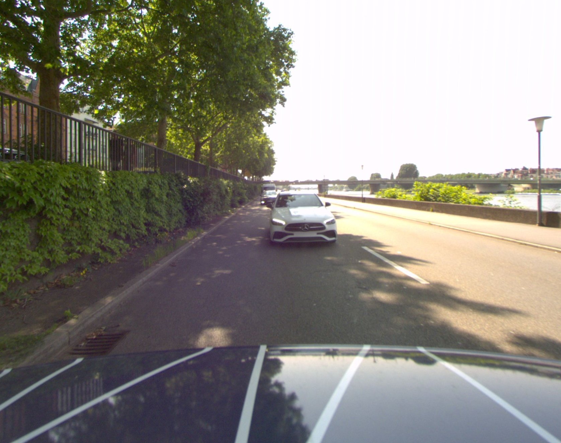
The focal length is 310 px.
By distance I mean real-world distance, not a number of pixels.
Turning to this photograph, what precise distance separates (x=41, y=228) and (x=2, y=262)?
88 cm

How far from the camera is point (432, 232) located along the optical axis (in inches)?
462

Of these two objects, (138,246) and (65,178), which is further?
(138,246)

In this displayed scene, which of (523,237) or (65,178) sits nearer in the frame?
(65,178)

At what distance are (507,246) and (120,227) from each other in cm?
1019

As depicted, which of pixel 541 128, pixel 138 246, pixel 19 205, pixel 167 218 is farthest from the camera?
pixel 541 128

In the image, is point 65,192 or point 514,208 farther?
point 514,208

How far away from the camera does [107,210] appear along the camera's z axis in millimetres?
6014

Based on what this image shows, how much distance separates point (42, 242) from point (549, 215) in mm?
14619

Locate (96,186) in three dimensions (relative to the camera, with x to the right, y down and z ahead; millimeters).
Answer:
(-3468, -660, 5504)

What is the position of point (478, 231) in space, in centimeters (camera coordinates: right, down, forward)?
(712, 29, 1163)

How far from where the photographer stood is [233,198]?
24.6 m

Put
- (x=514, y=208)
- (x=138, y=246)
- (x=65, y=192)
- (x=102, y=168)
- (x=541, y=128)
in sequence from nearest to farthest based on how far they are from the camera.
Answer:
(x=65, y=192) → (x=102, y=168) → (x=138, y=246) → (x=541, y=128) → (x=514, y=208)

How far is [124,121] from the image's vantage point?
26515 mm

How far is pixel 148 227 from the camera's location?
8202 mm

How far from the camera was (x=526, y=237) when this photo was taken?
1011 cm

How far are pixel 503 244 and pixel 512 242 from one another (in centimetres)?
24

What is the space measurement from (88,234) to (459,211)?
16729 mm

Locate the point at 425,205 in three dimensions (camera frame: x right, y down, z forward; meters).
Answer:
(8.99, -1.09, 19.78)

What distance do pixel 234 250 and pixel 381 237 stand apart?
4.96 meters

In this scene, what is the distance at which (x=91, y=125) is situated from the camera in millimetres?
62779

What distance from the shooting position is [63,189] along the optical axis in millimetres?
4696

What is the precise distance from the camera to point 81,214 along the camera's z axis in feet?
16.8
